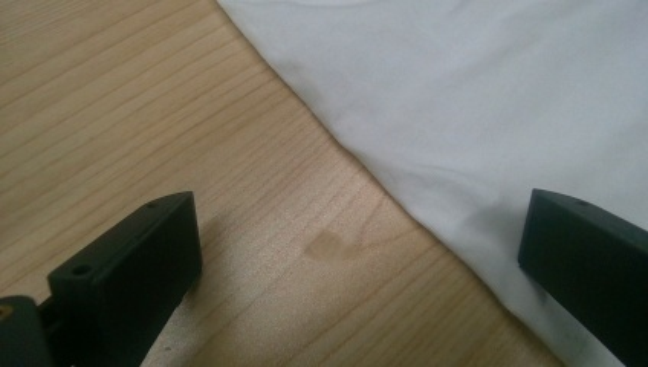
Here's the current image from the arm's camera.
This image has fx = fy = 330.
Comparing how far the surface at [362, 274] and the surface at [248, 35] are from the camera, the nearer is the surface at [362, 274].
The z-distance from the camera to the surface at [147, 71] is 12.6 cm.
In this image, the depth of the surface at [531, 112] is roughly 11.6 cm.
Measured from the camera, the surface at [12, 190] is 10.7 cm away.
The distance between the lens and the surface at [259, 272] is 9.6 cm.
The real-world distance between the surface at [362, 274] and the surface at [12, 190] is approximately 11.5 cm.
